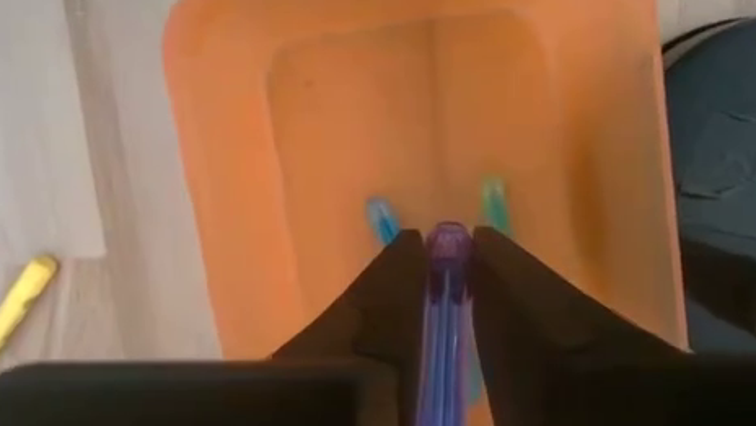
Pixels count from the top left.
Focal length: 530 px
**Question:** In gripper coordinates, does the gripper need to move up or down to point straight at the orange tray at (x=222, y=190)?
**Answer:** Shift down.

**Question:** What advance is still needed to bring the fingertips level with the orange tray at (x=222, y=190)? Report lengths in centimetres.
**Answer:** 9.3 centimetres in the pointing direction.

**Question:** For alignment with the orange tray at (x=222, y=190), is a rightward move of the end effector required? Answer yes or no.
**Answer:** No.

